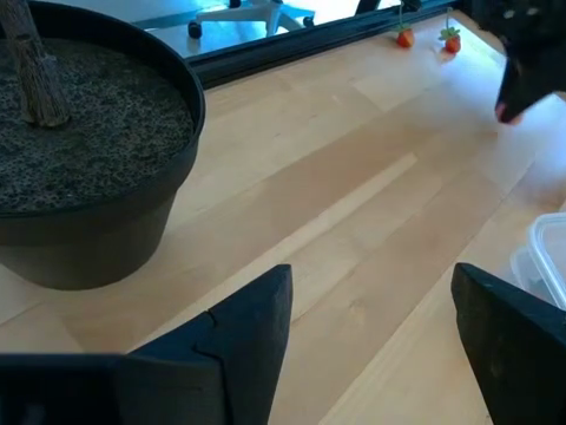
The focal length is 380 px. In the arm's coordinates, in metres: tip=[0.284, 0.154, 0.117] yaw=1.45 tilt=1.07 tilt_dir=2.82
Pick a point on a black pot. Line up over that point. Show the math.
Black pot: pixel (72, 248)
Going straight down, the gripper lands at: (267, 398)
Offset right in the picture ~ -0.099 m
Offset up in the picture ~ 0.033 m
Picture right, in the arm's axes = (cos(yaw), sin(yaw)) = (cos(1.45), sin(1.45)) = (0.121, 0.993)
Picture up, in the arm's axes = (-sin(yaw), cos(yaw)) = (-0.993, 0.121)
Move = offset right * picture right + offset up * picture up = -0.099 * (0.121, 0.993) + 0.033 * (-0.993, 0.121) = (-0.045, -0.094) m
Target = tip + move = (0.284, 0.154) + (-0.045, -0.094) = (0.239, 0.060) m
Distance to move = sqrt((-0.045)**2 + (-0.094)**2) = 0.104 m
Already lined up (within 0.02 m)? 0.104 >= 0.02, so no
